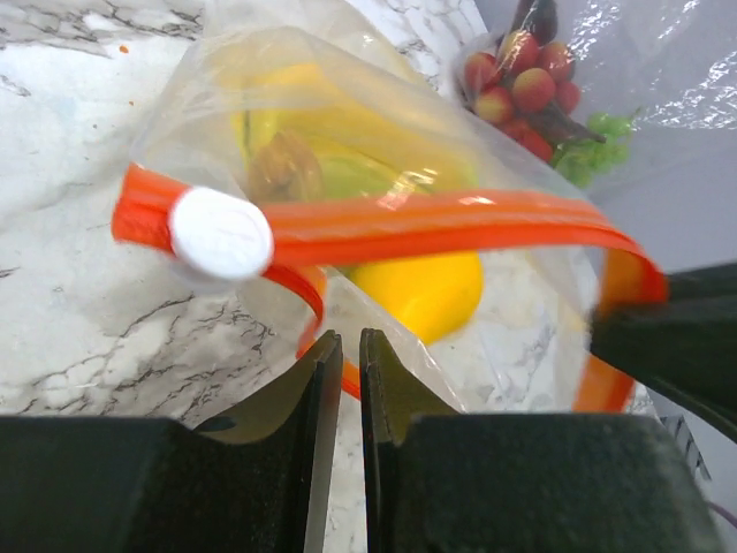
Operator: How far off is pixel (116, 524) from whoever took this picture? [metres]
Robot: ~0.03m.
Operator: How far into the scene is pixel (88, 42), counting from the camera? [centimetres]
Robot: ~22cm.
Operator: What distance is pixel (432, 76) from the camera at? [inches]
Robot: ~17in.
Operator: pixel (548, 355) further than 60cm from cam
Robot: Nope.
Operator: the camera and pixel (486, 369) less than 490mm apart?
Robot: Yep.
